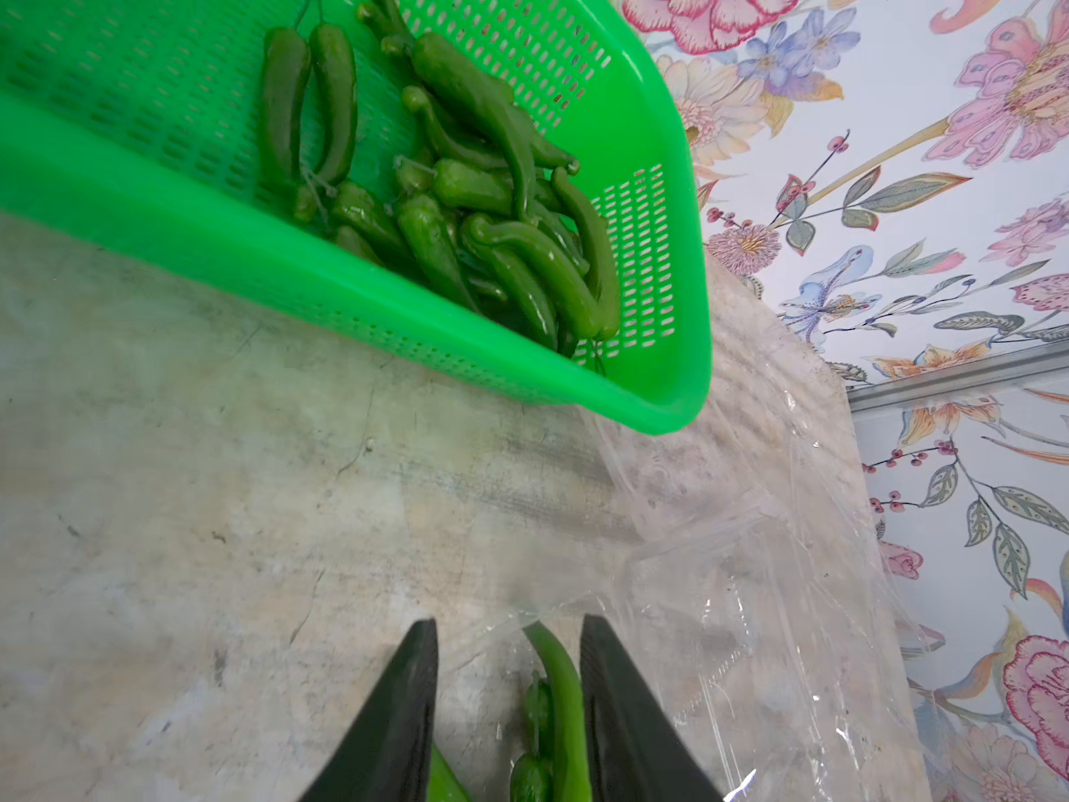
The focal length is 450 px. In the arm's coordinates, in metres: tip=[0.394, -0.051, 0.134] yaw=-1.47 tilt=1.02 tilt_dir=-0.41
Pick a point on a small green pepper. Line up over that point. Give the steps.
Small green pepper: pixel (419, 215)
Going straight down, the gripper lands at: (323, 610)
Gap right in the picture ≈ 0.003 m
Gap up in the picture ≈ 0.156 m
Picture right, in the arm's axes = (cos(yaw), sin(yaw)) = (cos(-1.47), sin(-1.47)) = (0.101, -0.995)
Picture up, in the arm's axes = (-sin(yaw), cos(yaw)) = (0.995, 0.101)
Move = gap right * picture right + gap up * picture up = 0.003 * (0.101, -0.995) + 0.156 * (0.995, 0.101) = (0.156, 0.013) m
Target = tip + move = (0.394, -0.051) + (0.156, 0.013) = (0.550, -0.038) m
Length of the move = sqrt(0.156^2 + 0.013^2) = 0.157 m
Lined up before moving (within 0.02 m)? 0.157 >= 0.02, so no
